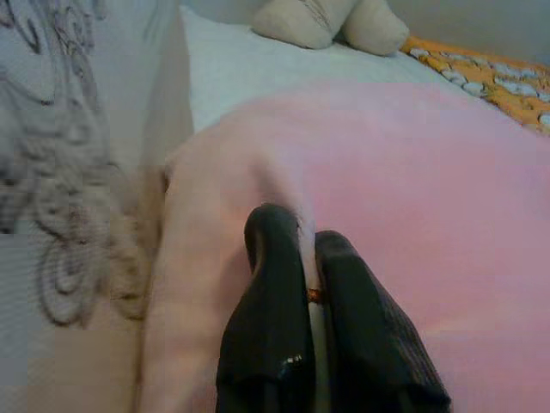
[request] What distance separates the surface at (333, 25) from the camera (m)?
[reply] 0.988 metres
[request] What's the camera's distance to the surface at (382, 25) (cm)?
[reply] 101.6 centimetres
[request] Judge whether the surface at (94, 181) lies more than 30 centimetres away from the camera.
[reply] no
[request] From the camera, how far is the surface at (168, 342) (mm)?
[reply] 103 millimetres
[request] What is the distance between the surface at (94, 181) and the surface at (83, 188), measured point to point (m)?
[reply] 0.012 metres
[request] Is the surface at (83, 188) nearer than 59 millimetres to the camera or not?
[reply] no
